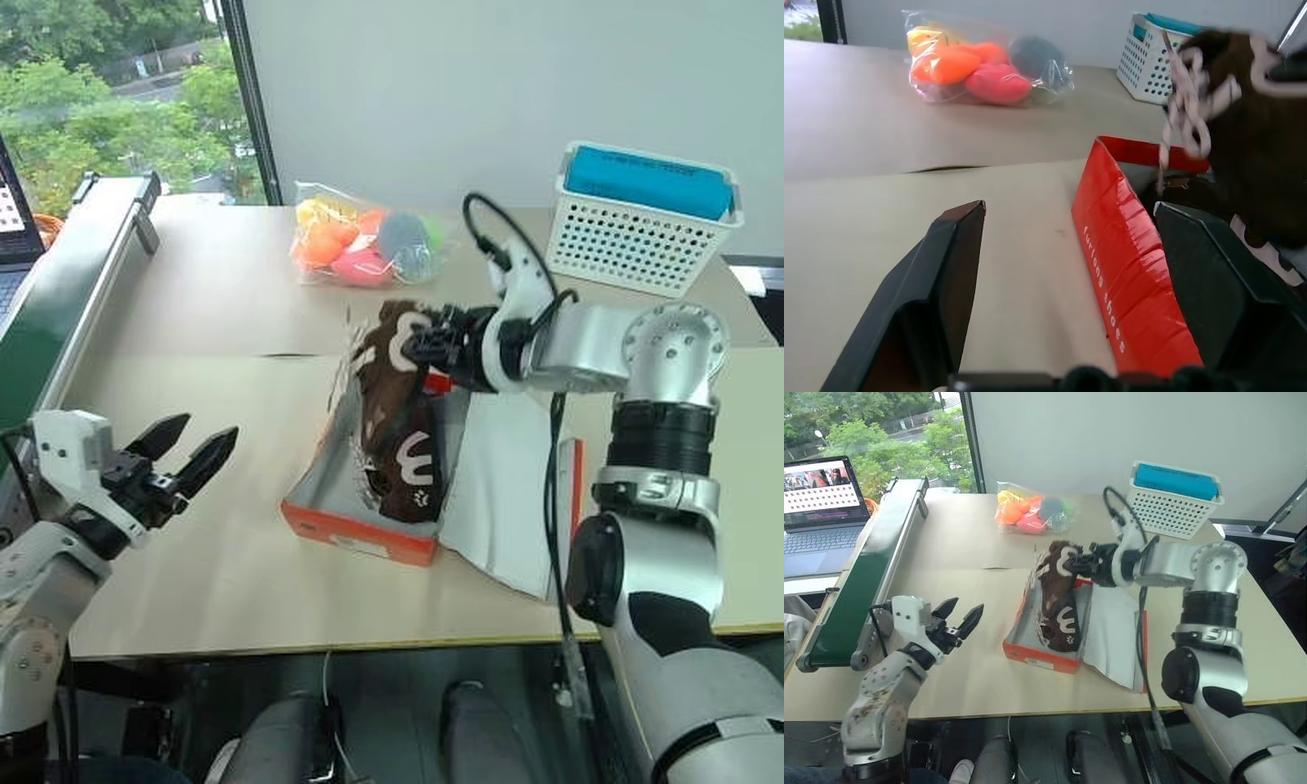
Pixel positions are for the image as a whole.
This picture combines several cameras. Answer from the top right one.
Is the gap between the camera and point 1044,176 smaller than 300 mm?
Nope.

Give an estimate of the distance between point 1033,283 and point 1043,339. Use millimeters. A rough figure will do.
44 mm.

Under 100 mm from the camera, the red box wall seen at 1127,269?
Nope.

Under 550 mm from the camera, point 1033,283?
Yep.

If I'm looking through this camera, how far away is point 1052,189? Use millimeters. A rough figure will do.
337 mm.

Compute the depth of point 1054,292 in camera coordinates. Use millimeters. A rough figure will do.
231 mm.

